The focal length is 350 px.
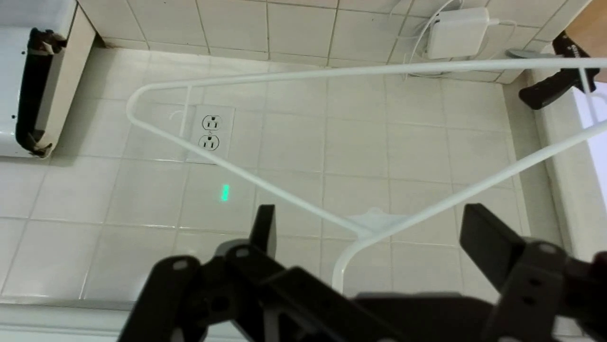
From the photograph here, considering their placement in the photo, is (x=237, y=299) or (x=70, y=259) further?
(x=70, y=259)

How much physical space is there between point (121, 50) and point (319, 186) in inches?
18.13

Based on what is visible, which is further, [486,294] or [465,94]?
[465,94]

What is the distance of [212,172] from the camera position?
0.58m

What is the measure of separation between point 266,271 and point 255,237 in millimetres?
24

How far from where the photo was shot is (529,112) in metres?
0.68

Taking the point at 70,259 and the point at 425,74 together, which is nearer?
the point at 70,259

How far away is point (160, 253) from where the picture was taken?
1.734 feet

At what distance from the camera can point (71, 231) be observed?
53.2 centimetres

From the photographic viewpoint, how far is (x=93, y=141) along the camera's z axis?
588 mm

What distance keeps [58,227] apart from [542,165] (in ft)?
2.69

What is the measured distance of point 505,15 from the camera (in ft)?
1.80

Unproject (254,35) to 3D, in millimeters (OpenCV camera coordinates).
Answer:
(-91, -244, 618)

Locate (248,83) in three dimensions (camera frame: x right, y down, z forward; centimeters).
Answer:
(-10.8, -16.8, 65.5)

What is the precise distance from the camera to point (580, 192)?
23.24 inches

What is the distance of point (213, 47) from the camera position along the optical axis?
654 millimetres

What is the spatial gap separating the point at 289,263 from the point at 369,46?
0.41 m
